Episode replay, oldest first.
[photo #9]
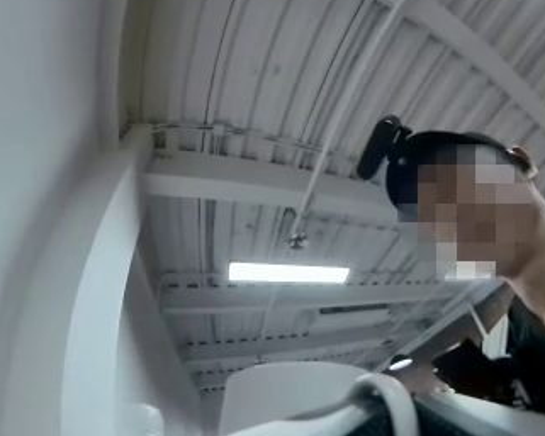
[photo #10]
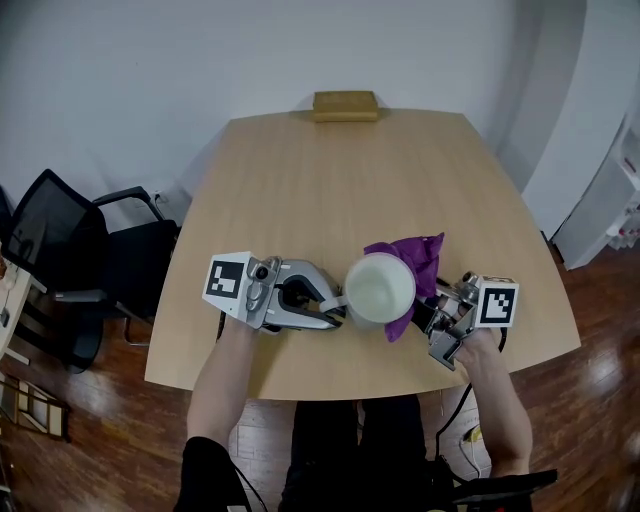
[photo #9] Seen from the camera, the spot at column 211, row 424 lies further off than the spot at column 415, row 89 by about 7.6 ft.
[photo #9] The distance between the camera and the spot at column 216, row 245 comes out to 8.2 ft.
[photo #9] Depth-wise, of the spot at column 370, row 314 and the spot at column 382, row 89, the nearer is the spot at column 382, row 89.
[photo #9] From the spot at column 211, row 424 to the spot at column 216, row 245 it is 12.0 ft.
